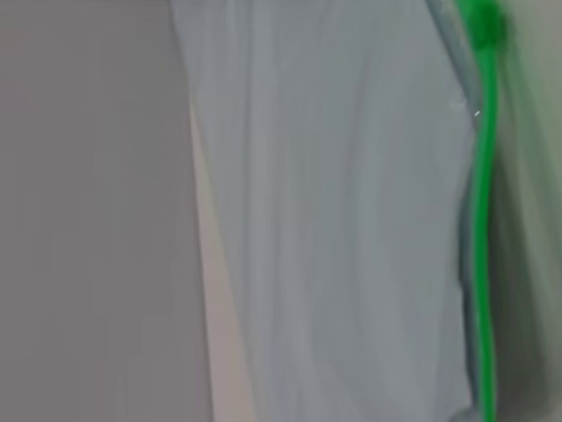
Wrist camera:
From the lens, the slider at (488, 26) is about 0.20 metres away.
The strip at (480, 251) appears at a camera distance of 0.22 metres.
The range from the camera to the spot at pixel (454, 148) is 0.22 metres.
Relative to the camera, the spot at pixel (77, 200) sits at a depth of 0.42 metres.
Along the camera's viewing axis, the spot at pixel (235, 223) is 0.40 metres out.
The spot at pixel (440, 31) has a depth from the camera of 0.22 metres.
The distance from the camera to the spot at pixel (304, 214) is 0.32 metres.
